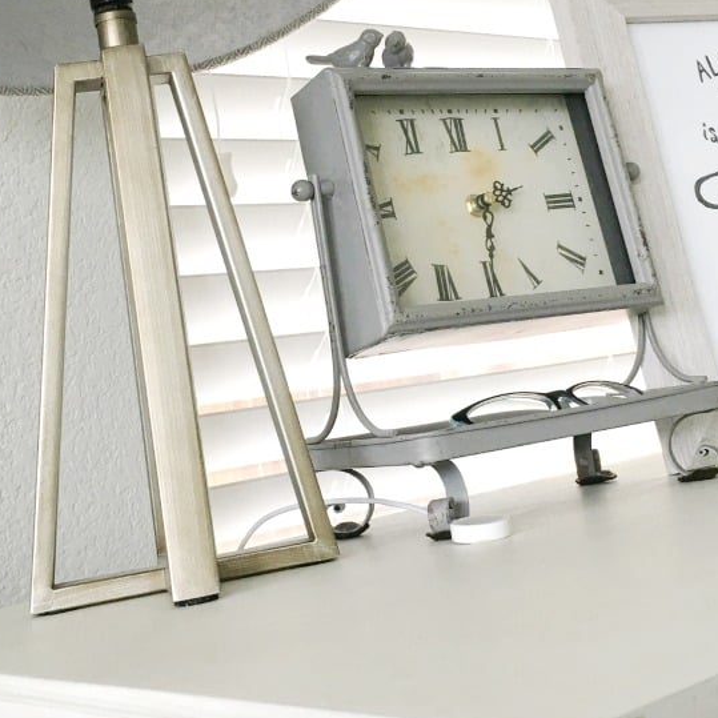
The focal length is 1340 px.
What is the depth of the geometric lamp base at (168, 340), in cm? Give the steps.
Edge pixels: (176, 54), (176, 605)
True size ≈ 27.1 cm
Size in the image = 605 − 54 = 551 px
Distance from the camera = focal length × true size ÷ size in the image = 1340 × 27.1 ÷ 551 = 65.9 cm
